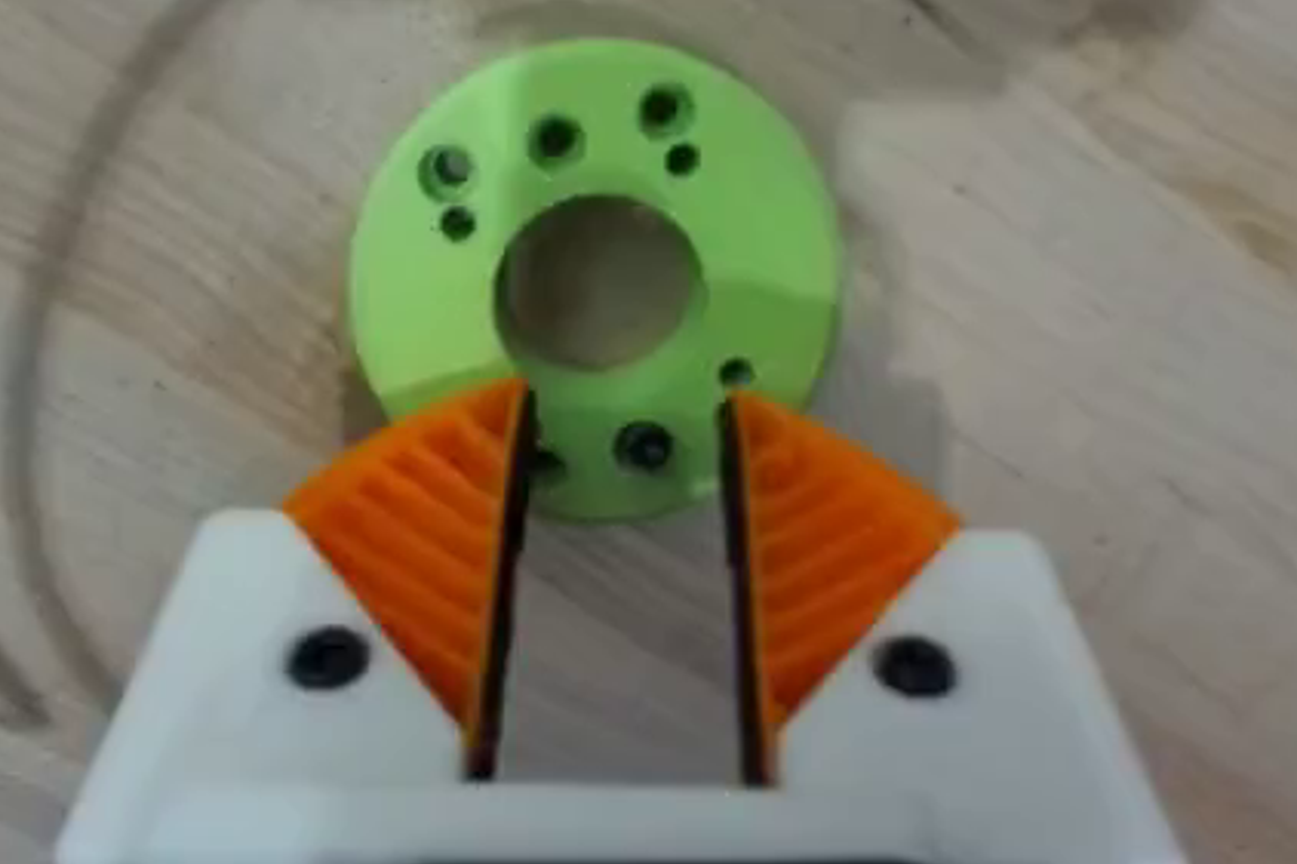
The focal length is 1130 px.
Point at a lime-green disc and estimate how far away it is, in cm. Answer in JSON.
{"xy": [588, 118], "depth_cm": 18.8}
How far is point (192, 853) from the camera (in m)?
0.111
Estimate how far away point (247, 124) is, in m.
0.205
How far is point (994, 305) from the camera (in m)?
0.222
